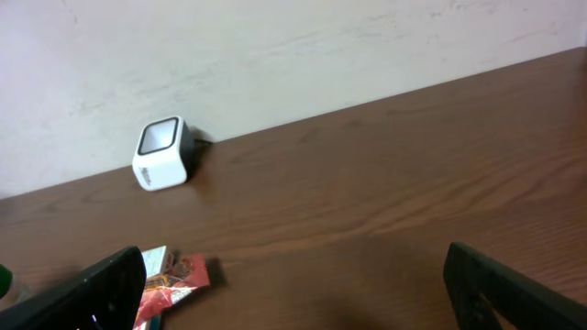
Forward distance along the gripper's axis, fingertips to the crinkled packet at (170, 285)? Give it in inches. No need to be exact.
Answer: 5
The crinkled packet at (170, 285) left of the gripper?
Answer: yes
